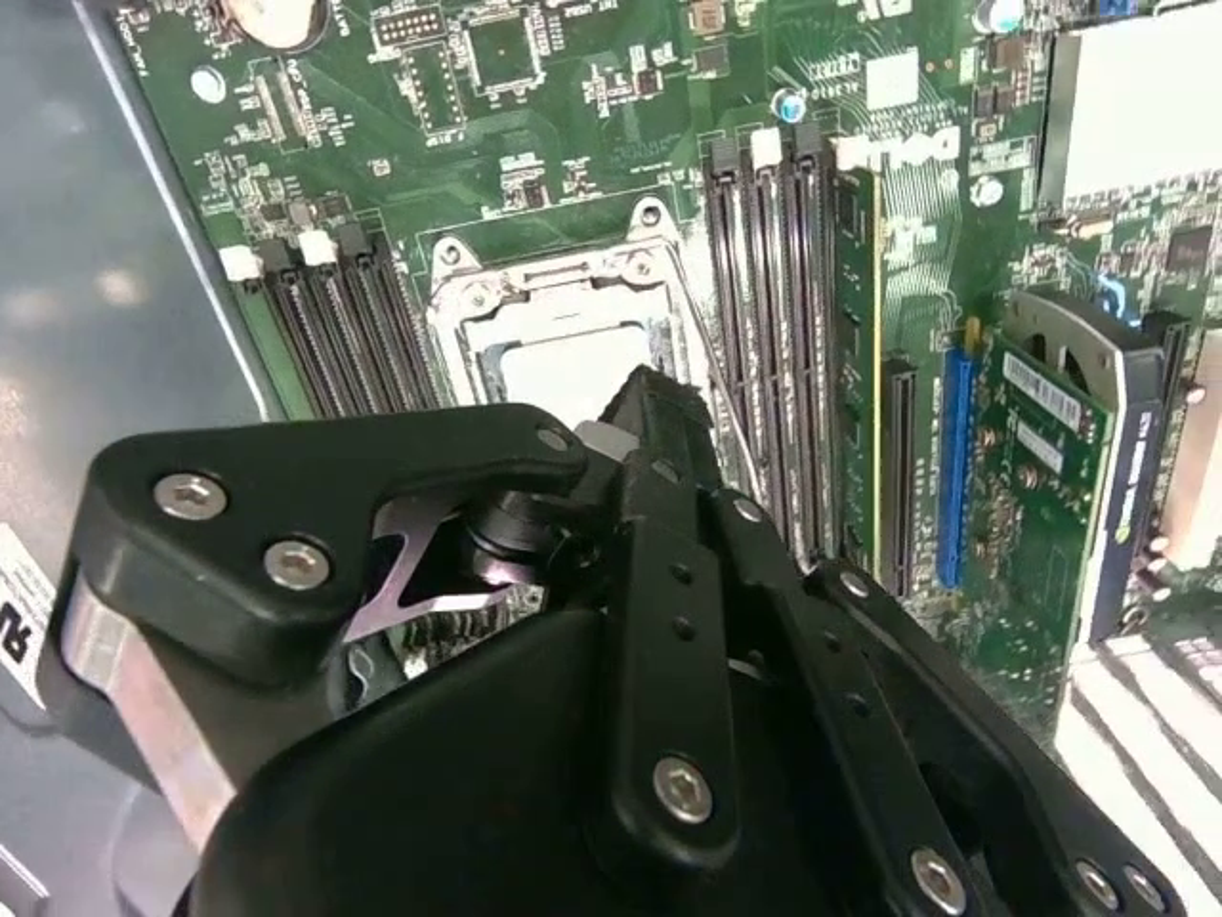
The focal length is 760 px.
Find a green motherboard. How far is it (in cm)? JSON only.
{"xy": [791, 205], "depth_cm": 20.6}
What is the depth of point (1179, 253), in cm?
22.1
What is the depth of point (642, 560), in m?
0.093
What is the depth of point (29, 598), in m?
0.130
